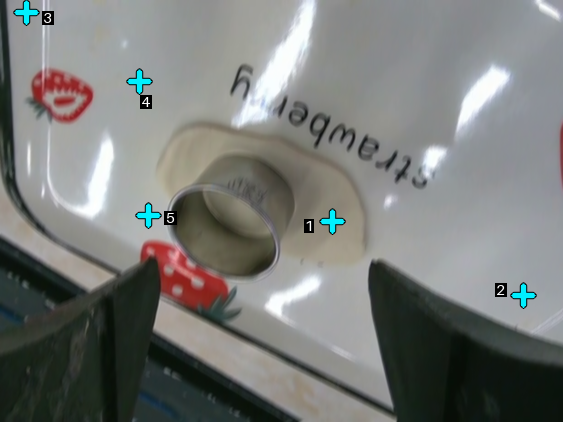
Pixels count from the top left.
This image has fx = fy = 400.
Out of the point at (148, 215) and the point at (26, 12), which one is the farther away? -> It would be the point at (148, 215).
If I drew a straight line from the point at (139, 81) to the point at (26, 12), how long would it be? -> Straight line: 6.9 centimetres.
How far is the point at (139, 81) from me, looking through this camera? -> I'd say 20.8 centimetres.
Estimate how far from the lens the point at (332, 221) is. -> 21.7 centimetres, roughly.
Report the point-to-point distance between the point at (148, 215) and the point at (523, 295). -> Around 22.7 centimetres.
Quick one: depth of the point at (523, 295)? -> About 21.4 centimetres from the camera.
